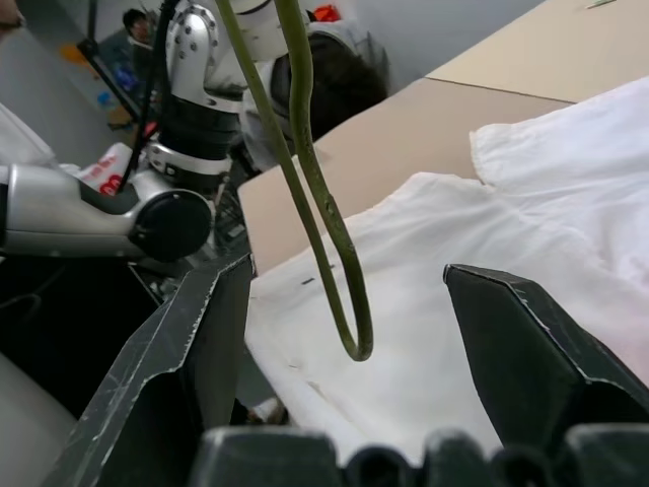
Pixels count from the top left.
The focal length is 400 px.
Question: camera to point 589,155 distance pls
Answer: About 317 millimeters

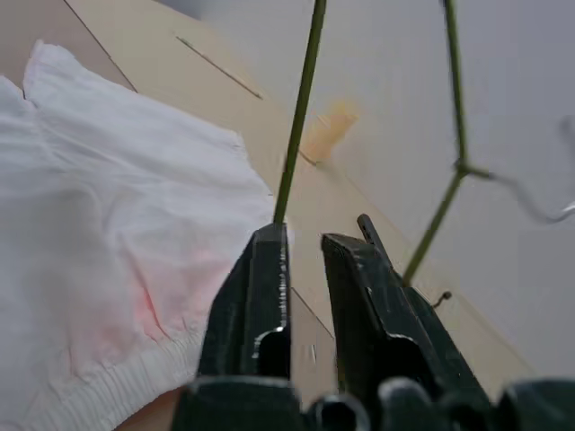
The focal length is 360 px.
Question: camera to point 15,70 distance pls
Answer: About 337 millimeters

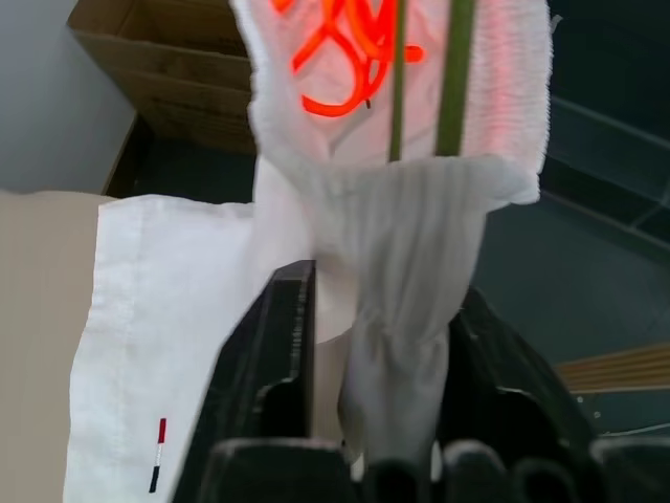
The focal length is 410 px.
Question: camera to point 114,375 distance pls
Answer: About 266 millimeters

